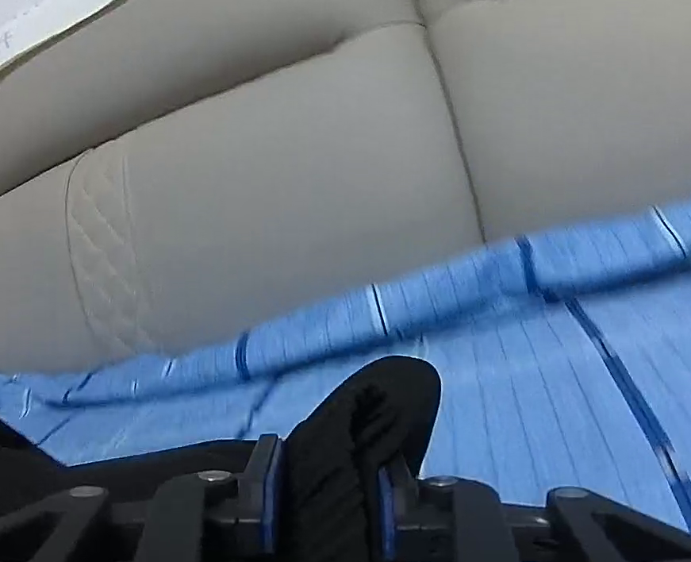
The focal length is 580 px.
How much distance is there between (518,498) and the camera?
0.21m

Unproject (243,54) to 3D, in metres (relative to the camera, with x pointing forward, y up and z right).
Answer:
(0.514, 0.209, -0.092)

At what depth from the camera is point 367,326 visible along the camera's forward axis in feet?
1.26

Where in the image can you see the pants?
[385, 405]

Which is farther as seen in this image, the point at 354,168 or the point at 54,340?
the point at 54,340

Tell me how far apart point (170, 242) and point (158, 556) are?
0.46 metres

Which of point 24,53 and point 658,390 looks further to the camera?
point 24,53

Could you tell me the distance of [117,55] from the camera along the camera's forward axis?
530 mm

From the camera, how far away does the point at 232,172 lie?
498 millimetres

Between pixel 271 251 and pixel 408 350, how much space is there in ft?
0.55

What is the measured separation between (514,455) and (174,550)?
0.20 meters

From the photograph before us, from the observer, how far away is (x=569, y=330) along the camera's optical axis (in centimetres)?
32.6

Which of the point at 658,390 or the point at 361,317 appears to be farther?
the point at 361,317

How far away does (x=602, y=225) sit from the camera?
1.241 feet

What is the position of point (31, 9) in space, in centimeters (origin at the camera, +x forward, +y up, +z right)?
(57.1, 32.1, -36.3)

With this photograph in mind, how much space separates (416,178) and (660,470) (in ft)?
1.06

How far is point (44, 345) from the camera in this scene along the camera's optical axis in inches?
21.89

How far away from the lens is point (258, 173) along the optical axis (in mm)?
492
